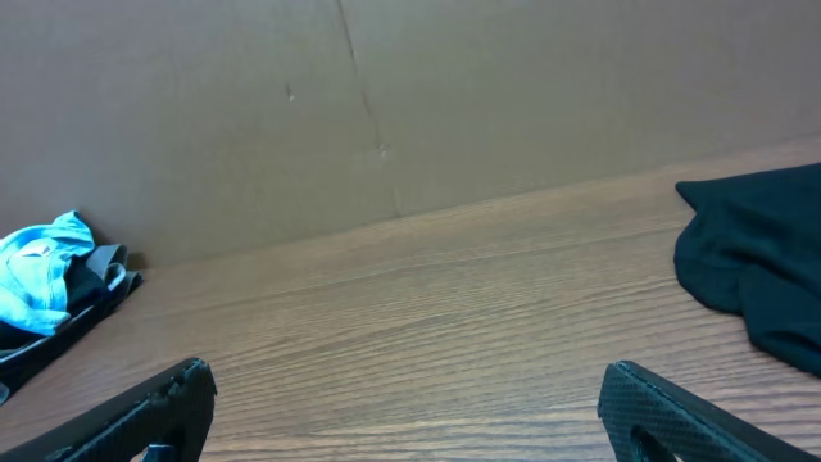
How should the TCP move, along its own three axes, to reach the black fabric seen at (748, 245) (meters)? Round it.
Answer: It's 0.30 meters to the right, 0.09 meters down and 0.25 meters forward.
